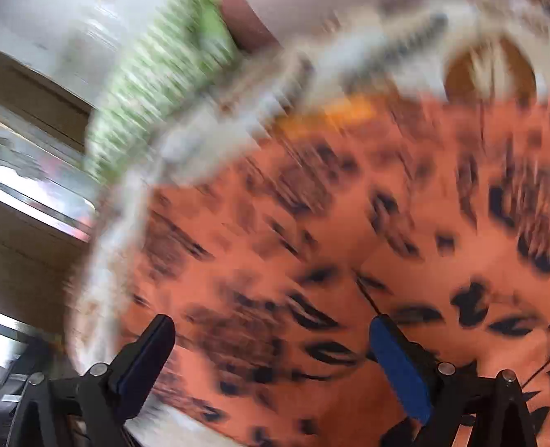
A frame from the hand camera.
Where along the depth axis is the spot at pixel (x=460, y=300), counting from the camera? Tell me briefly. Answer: About 92 mm.
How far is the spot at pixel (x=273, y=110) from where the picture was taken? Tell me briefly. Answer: About 295 mm from the camera.
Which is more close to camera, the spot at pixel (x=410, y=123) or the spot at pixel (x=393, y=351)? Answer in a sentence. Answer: The closer one is the spot at pixel (x=393, y=351).
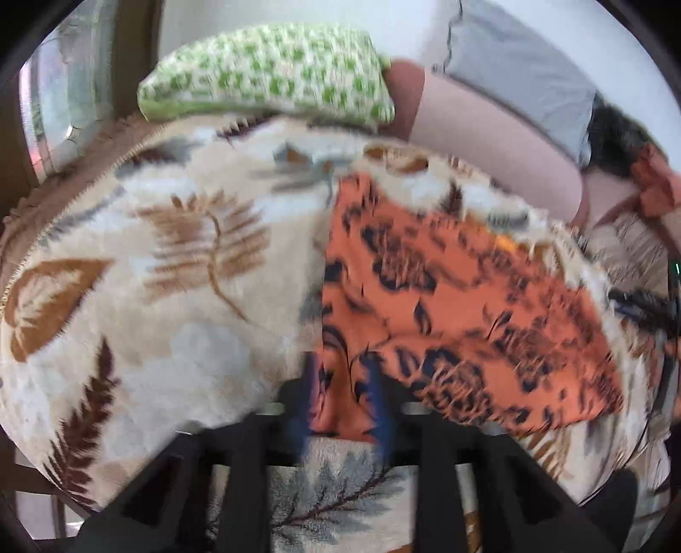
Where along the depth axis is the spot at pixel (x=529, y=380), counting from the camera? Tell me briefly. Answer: About 176 mm.
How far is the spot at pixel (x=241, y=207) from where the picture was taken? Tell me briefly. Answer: About 243 mm from the camera.
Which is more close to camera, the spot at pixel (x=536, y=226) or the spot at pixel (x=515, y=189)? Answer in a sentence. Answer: The closer one is the spot at pixel (x=536, y=226).
